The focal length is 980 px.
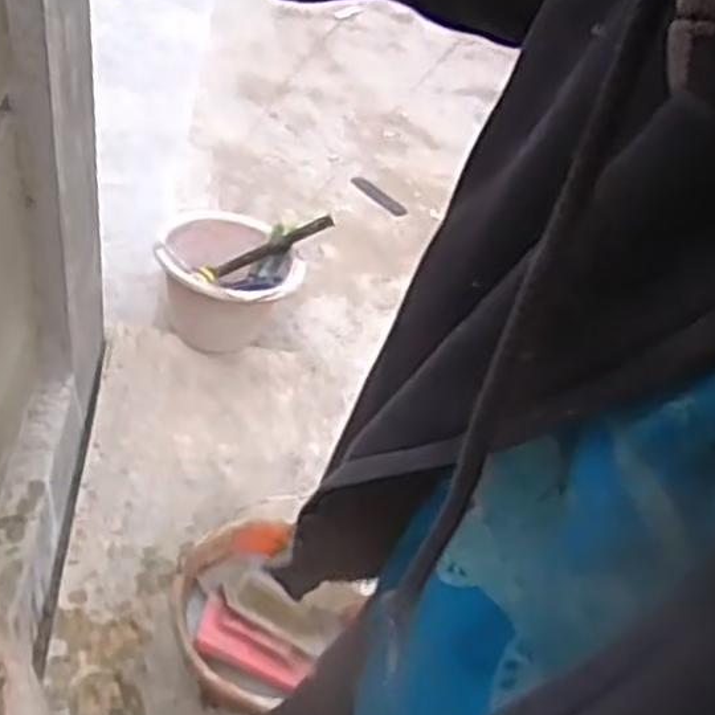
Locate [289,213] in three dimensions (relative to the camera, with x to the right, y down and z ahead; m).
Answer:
(-0.138, -0.284, 1.893)

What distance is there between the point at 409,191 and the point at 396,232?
0.16m

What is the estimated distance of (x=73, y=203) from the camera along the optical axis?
48.94 inches

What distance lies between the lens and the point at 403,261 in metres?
1.82

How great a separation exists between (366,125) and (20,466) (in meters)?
1.28

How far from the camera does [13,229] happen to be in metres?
1.07

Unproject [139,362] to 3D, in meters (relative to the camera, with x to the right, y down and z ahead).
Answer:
(-0.349, 0.005, 1.526)

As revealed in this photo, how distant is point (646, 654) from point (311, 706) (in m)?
0.49

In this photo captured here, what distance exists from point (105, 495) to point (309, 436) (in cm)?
33.7

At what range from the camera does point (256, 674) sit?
1171 millimetres

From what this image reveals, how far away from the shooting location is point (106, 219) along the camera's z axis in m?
1.68

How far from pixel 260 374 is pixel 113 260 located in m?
0.32

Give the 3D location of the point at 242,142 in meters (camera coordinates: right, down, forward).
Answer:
(-0.262, -0.487, 2.151)

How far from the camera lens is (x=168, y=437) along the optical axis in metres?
1.42

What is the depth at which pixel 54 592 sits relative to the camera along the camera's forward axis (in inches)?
48.98

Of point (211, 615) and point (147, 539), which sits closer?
point (211, 615)

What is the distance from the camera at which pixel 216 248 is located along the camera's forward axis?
1578 millimetres

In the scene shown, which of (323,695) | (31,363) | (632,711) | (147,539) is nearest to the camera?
(632,711)

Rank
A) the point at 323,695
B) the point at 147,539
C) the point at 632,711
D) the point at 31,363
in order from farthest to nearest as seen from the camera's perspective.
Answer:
the point at 147,539
the point at 31,363
the point at 323,695
the point at 632,711

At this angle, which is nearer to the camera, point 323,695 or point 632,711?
point 632,711

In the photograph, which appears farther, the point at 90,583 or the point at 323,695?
the point at 90,583

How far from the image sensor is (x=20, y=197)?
1069 mm

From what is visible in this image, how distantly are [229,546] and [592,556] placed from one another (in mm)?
1019
